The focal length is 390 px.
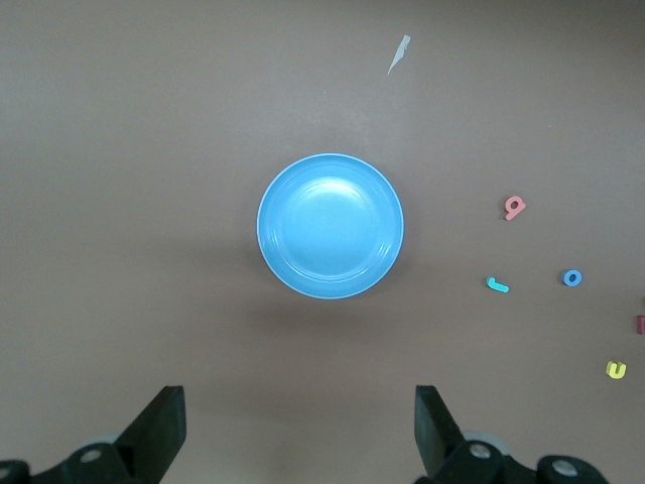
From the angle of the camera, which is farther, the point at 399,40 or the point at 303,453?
the point at 303,453

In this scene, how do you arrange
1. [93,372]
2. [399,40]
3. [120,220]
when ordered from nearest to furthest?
1. [399,40]
2. [120,220]
3. [93,372]

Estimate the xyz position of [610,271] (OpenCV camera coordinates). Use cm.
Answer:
(41.4, 3.7, 56.2)

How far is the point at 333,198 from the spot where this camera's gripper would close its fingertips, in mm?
394

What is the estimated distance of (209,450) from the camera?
60.5cm

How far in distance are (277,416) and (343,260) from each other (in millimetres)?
265

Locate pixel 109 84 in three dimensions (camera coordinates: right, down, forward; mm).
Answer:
(-288, -216, 515)

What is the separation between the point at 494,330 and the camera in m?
0.575

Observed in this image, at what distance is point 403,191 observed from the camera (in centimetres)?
54.2

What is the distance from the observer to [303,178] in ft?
1.736

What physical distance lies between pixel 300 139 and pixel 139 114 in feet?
0.719

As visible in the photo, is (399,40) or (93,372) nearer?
(399,40)

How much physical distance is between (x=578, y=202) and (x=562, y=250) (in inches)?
2.80

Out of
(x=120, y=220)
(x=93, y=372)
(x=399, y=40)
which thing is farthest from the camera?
(x=93, y=372)

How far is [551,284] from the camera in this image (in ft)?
1.854

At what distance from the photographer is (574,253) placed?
558mm

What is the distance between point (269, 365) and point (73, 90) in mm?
466

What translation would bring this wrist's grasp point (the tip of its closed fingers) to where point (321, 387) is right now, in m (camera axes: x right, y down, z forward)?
(0.005, 0.151, 0.424)

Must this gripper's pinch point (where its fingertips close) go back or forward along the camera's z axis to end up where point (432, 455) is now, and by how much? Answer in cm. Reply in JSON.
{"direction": "back", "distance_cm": 4.0}

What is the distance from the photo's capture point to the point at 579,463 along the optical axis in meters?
0.096

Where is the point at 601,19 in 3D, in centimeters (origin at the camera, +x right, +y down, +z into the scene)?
(35.9, -29.5, 50.6)

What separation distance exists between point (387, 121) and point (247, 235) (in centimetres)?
24.8

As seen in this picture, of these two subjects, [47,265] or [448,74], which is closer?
[448,74]

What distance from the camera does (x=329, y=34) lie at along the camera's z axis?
19.95 inches

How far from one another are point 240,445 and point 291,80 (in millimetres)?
544

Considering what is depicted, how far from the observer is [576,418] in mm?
600

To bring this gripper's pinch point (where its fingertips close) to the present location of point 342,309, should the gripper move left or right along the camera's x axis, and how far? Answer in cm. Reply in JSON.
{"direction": "right", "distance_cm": 3.4}
